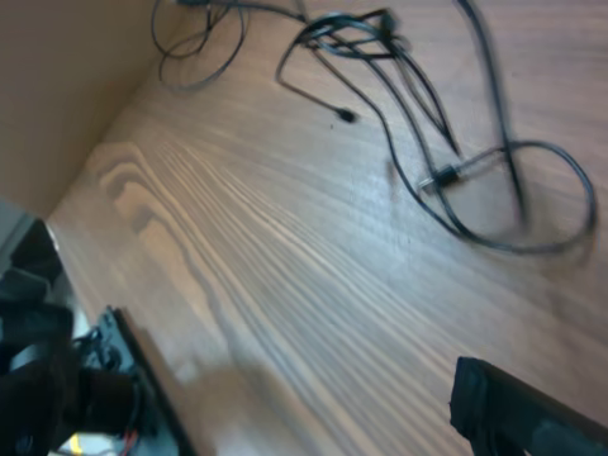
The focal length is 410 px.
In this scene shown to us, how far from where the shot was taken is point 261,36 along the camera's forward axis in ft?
1.970

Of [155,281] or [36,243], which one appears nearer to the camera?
[155,281]

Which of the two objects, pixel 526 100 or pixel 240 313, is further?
pixel 240 313

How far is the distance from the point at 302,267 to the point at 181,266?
0.582ft

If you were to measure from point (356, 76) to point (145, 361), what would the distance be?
1.310 ft

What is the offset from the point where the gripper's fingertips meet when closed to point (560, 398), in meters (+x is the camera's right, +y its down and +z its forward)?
(0.159, 0.065, 0.160)

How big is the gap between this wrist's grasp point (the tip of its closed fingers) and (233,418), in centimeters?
31.2

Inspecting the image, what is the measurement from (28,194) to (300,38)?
23.38 inches

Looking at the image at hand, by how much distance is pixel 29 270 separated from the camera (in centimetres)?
228.4

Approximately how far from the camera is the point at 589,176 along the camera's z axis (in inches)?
11.56

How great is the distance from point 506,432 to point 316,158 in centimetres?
37.6

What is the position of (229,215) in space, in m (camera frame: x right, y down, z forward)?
(-0.088, -0.014, 0.479)

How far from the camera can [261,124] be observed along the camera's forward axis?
515 millimetres

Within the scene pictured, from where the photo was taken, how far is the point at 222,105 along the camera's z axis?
0.583 meters

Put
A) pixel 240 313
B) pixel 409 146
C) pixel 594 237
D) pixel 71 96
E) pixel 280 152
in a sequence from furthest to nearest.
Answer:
pixel 71 96
pixel 280 152
pixel 240 313
pixel 409 146
pixel 594 237

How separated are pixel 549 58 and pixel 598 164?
0.104 metres

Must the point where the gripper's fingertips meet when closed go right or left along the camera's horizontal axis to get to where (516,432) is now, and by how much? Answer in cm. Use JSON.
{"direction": "right", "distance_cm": 4.8}

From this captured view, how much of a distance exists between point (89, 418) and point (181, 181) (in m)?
0.321

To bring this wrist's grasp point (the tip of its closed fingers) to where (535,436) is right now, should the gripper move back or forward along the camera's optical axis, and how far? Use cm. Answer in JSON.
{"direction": "back", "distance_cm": 2.1}

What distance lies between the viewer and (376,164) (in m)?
0.393

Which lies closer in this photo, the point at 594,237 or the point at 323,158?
the point at 594,237

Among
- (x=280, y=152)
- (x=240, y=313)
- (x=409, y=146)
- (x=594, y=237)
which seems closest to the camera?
(x=594, y=237)

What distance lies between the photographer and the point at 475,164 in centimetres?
34.1

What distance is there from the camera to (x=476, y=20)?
39.7cm

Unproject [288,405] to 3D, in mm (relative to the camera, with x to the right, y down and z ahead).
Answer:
(-14, 149, 343)

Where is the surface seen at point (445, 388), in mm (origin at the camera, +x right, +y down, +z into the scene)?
(95, 109, 288)

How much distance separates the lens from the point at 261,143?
19.69 inches
